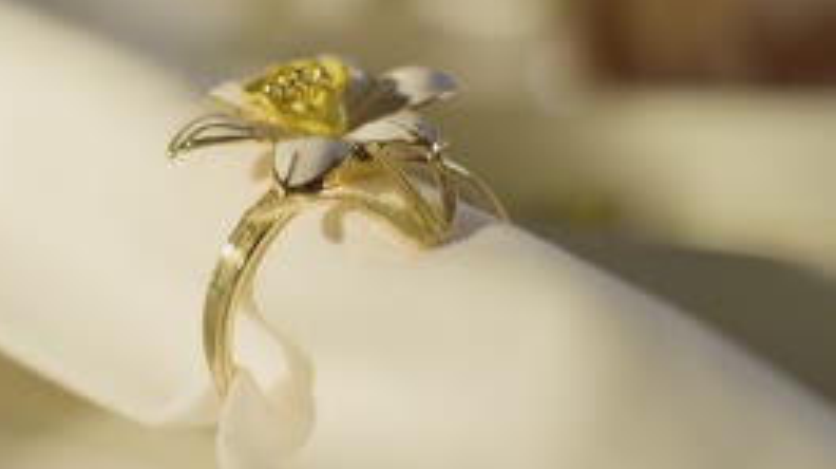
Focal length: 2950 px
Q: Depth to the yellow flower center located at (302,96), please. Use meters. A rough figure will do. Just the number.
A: 0.48
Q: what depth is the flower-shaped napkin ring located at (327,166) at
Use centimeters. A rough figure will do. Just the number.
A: 46
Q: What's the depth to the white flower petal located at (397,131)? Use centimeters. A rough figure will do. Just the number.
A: 46
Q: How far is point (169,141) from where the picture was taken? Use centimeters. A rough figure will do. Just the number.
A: 50
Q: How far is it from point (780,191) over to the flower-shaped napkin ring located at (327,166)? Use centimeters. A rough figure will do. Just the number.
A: 46
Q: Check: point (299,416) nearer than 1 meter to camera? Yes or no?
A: Yes
